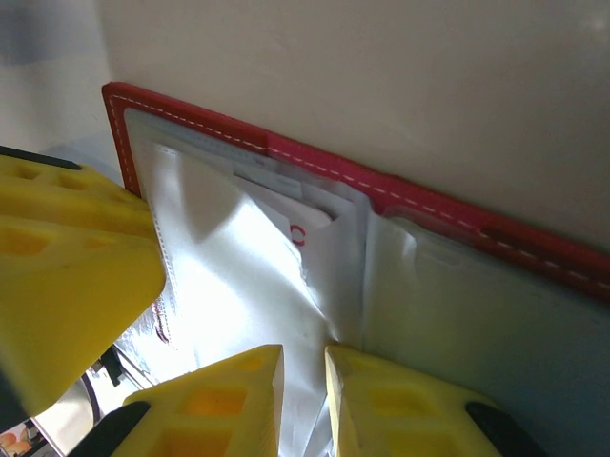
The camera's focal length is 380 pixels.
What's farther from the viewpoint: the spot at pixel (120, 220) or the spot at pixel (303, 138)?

spot at pixel (120, 220)

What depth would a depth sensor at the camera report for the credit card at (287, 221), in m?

0.076

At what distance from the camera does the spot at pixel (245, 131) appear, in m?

0.076

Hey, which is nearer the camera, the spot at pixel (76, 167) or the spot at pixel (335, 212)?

spot at pixel (335, 212)

